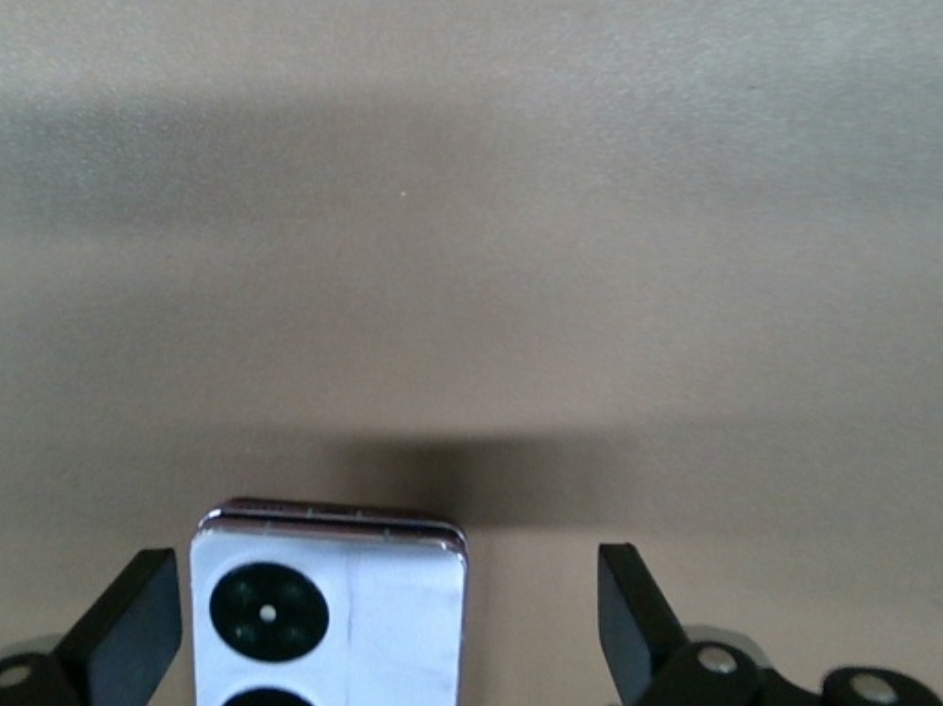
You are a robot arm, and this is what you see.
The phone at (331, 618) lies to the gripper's left.
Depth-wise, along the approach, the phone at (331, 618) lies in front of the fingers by 18 mm.
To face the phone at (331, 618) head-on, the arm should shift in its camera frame down.
